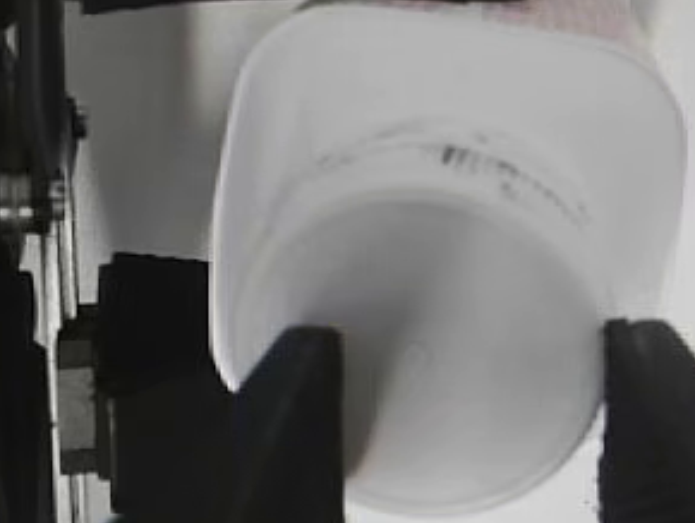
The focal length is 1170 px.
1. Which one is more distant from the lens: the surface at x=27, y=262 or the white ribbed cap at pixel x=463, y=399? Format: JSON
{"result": "surface at x=27, y=262"}
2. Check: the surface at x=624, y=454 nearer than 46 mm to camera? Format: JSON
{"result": false}
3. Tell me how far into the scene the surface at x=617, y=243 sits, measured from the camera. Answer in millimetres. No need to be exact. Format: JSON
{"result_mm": 130}
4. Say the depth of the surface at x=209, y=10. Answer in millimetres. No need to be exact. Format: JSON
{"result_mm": 237}
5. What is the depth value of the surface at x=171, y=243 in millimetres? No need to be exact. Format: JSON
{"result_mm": 258}
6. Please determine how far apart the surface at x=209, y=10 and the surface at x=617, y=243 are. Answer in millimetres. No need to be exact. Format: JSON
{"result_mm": 130}
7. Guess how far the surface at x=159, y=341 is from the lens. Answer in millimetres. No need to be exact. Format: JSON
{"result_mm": 185}
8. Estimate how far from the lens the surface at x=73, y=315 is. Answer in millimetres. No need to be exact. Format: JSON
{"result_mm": 193}
